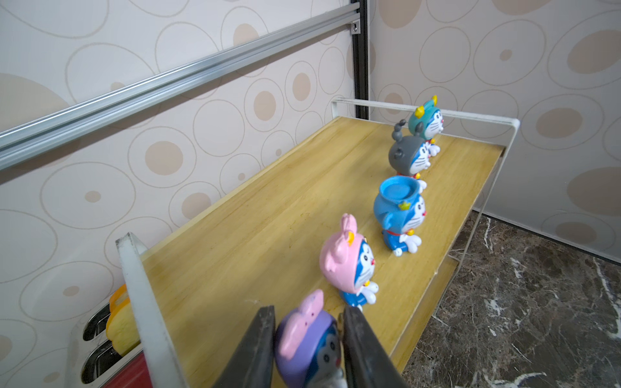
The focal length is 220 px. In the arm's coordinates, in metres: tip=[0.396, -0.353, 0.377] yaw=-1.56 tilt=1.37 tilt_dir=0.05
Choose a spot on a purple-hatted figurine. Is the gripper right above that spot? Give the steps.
Purple-hatted figurine: at (309, 346)
Where the gripper would land: (308, 316)
Gap right in the image ≈ 0.002 m
Gap up in the image ≈ -0.014 m
Image right, in the arm's axes = (cos(yaw), sin(yaw)) = (cos(-1.56), sin(-1.56)) = (0.011, -1.000)
Image up, in the arm's axes = (-sin(yaw), cos(yaw)) = (1.000, 0.011)
Move = gap right × image right + gap up × image up = 0.002 × (0.011, -1.000) + (-0.014) × (1.000, 0.011) = (-0.014, -0.002) m
Target = tip + move = (0.396, -0.353) + (-0.014, -0.002) = (0.382, -0.355) m
Distance to move = √((-0.014)² + (-0.002)²) = 0.014 m
Lined up (within 0.02 m)? 0.014 < 0.02, so yes
